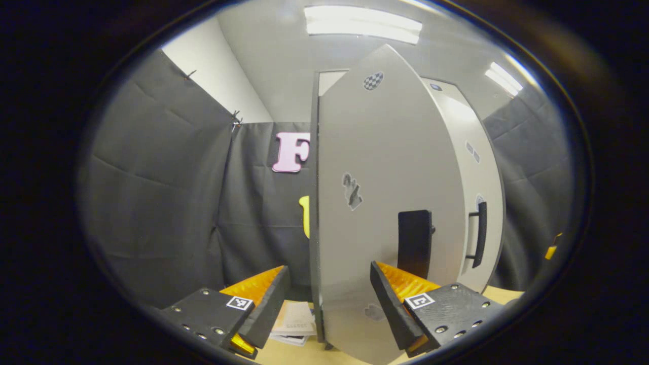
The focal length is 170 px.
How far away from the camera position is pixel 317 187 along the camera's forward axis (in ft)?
1.14

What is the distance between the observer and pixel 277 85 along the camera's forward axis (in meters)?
1.86

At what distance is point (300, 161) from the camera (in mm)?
1045

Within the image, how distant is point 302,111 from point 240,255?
2.63m

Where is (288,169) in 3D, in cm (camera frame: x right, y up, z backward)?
(-23.2, 10.8, -101.2)

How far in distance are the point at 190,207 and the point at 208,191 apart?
0.17 m

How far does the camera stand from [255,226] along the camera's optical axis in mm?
839

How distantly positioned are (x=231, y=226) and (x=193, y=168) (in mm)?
440

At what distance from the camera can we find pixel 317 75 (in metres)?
0.44

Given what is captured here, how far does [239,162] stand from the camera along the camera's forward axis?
37.73 inches

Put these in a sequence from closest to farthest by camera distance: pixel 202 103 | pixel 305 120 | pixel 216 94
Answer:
1. pixel 202 103
2. pixel 216 94
3. pixel 305 120

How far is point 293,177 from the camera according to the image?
0.99 meters

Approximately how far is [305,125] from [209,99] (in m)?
0.79

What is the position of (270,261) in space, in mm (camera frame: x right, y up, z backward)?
(-310, -496, -788)

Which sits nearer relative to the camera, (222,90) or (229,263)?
(229,263)

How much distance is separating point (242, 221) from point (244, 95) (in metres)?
1.84

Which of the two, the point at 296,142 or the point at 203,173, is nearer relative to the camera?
the point at 203,173

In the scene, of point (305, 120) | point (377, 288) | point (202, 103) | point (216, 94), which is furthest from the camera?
point (305, 120)

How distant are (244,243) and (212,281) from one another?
35.4cm

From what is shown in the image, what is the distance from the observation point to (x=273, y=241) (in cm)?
83.0

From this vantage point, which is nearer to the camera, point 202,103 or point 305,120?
point 202,103

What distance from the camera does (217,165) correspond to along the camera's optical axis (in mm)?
858

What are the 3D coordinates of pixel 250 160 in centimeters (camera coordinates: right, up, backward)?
(-49.1, 18.0, -98.1)
